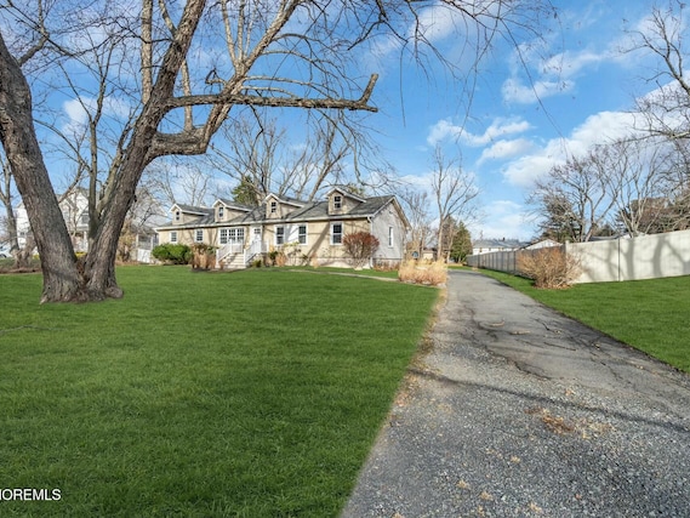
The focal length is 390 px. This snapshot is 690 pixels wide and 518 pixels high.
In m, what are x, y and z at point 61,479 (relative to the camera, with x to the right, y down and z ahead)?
(-1.52, 1.18, 2.01)

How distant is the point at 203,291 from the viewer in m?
10.5

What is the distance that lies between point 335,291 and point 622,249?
1185cm

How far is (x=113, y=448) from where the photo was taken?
7.64ft

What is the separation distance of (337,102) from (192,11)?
10.5 ft

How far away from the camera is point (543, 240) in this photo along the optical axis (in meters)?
50.7

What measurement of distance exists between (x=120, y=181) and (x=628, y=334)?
962cm

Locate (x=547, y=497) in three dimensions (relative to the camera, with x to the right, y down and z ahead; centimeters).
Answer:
(110, 131, 216)

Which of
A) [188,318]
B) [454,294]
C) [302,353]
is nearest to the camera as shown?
[302,353]

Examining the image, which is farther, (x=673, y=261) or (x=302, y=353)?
(x=673, y=261)

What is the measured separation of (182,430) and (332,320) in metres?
4.54

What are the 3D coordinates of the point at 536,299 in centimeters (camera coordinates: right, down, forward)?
(576, 121, 1189)

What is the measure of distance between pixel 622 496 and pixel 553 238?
56.1 m

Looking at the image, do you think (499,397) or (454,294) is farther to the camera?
(454,294)

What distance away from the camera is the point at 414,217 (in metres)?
48.6

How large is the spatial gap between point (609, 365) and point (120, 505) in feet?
17.8

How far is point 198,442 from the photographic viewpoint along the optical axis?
2453mm

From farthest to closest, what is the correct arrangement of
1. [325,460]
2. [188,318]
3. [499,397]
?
[188,318] → [499,397] → [325,460]

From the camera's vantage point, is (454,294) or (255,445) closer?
(255,445)

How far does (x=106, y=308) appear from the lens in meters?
7.03

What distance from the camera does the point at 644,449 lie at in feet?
9.12

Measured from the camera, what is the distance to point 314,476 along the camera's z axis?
2.20 m

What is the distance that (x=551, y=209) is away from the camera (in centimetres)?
3624
